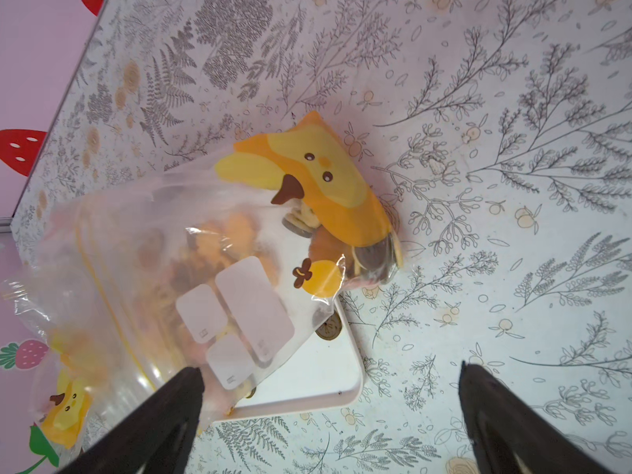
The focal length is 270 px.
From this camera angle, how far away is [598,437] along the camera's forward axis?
0.571ft

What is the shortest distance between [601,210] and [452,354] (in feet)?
0.46

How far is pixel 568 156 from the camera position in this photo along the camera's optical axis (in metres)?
0.17

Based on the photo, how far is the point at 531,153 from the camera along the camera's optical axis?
17.5 centimetres

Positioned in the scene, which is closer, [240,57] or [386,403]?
[386,403]

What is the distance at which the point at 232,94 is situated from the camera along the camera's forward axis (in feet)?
1.00

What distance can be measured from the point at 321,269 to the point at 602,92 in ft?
0.67

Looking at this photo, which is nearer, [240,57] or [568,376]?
[568,376]

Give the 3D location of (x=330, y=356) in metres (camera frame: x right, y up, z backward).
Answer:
(0.015, -0.114, -0.274)

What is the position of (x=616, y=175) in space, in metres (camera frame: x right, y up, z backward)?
(0.189, 0.036, -0.156)

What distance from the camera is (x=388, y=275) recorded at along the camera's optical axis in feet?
0.68

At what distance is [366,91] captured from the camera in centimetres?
22.8

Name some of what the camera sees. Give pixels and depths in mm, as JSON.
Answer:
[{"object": "printed duck", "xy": [316, 172], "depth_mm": 190}, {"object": "tablecloth", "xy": [529, 205], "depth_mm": 179}]

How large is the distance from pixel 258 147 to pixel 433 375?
225 mm

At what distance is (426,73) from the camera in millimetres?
203

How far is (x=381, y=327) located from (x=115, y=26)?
0.54 metres

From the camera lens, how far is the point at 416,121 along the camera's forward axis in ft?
0.69

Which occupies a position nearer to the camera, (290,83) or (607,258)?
(607,258)
